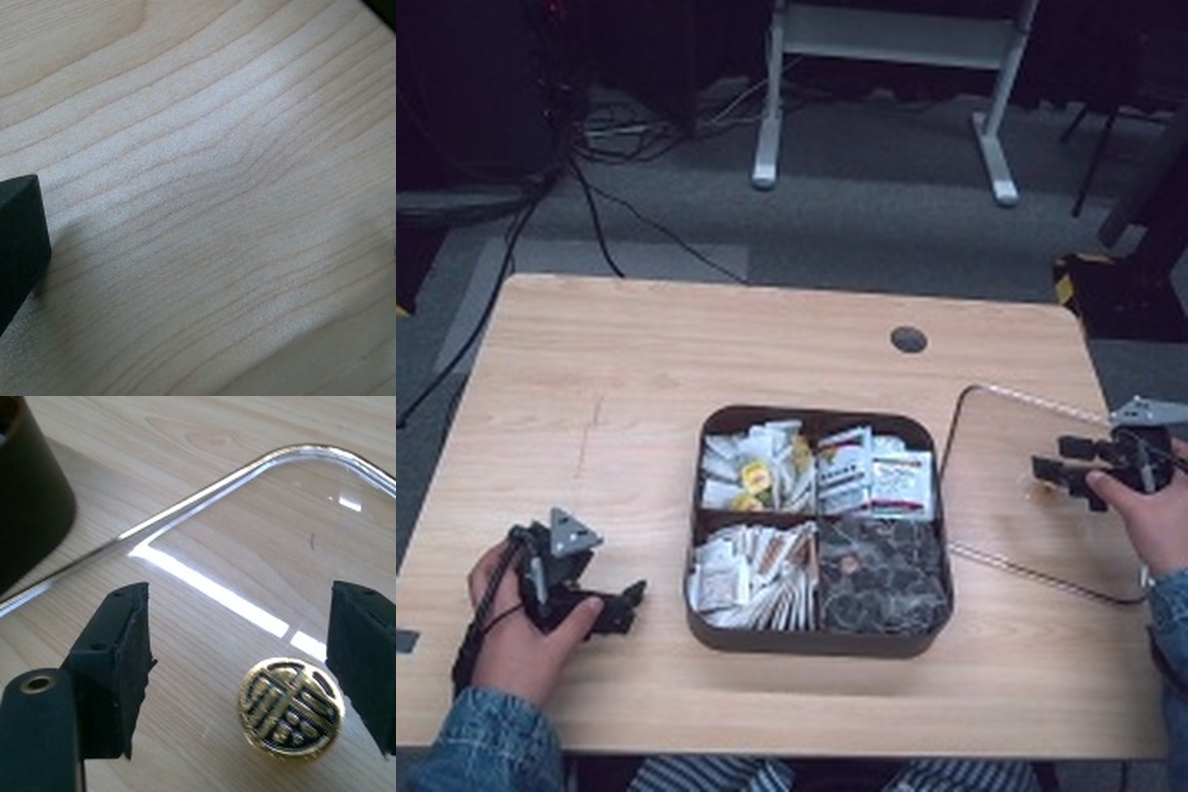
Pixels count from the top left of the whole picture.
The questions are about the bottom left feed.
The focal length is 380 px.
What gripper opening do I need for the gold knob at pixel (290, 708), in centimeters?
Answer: 4.0
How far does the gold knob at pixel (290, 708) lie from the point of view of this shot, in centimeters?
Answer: 14.5
